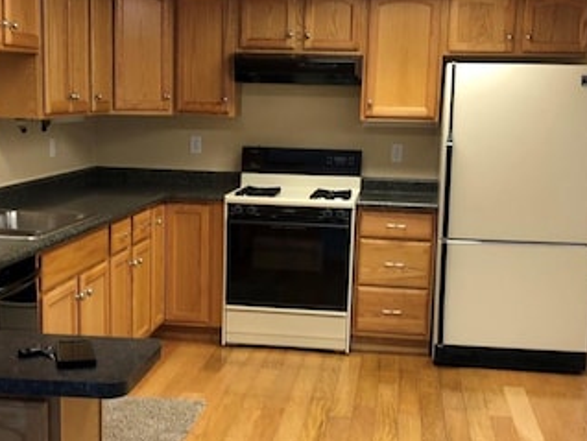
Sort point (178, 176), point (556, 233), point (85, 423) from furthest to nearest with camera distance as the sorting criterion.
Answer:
point (178, 176), point (556, 233), point (85, 423)

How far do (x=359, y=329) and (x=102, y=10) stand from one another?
7.46 ft

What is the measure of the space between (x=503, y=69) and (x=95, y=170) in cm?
265

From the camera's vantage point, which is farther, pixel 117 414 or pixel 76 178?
pixel 76 178

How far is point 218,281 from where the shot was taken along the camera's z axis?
562 cm

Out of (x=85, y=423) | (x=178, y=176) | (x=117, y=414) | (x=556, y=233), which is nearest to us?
(x=85, y=423)

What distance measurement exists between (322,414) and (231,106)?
6.82 ft

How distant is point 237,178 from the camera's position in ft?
20.2

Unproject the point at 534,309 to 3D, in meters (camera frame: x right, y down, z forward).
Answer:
(1.31, 0.48, 5.27)

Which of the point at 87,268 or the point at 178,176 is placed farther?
the point at 178,176

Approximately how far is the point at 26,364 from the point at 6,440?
0.54ft

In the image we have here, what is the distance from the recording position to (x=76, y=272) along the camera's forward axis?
14.1ft

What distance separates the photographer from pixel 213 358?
541 centimetres

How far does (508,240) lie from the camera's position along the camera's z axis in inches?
207

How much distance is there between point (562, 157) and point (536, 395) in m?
1.26

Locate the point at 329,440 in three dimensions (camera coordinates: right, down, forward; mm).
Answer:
(157, 956, 4171)

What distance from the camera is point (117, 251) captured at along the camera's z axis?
486cm

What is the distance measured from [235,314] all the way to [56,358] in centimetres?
358

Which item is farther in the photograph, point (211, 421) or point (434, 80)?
point (434, 80)

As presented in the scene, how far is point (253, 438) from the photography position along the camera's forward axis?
4.15m

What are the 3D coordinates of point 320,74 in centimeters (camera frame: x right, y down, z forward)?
(15, -83, 560)

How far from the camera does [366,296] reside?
5536 mm

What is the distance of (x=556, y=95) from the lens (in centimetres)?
510
